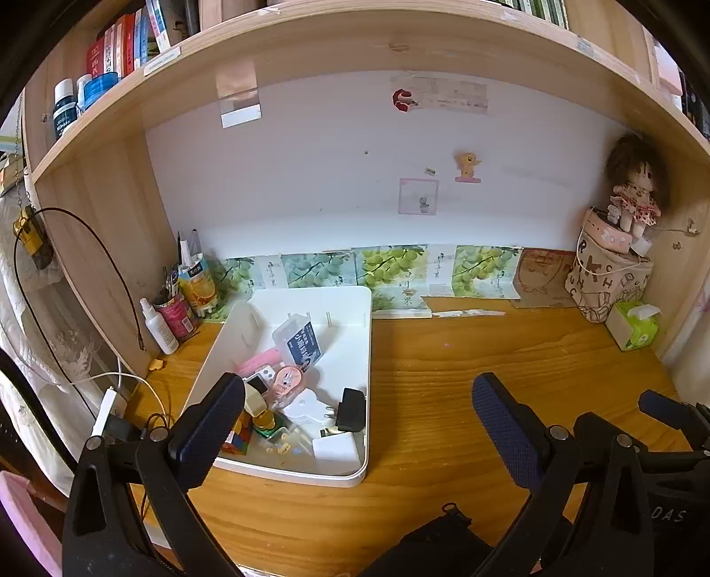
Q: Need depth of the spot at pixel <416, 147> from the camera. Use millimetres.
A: 369 millimetres.
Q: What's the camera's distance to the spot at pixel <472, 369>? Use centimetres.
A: 40.1 centimetres.
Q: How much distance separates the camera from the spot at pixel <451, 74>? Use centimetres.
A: 28.2 centimetres.
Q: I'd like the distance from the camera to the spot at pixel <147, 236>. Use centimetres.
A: 42.1 centimetres.
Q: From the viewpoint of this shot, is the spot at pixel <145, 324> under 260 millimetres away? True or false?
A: False.
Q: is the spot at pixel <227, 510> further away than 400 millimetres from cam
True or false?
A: False.
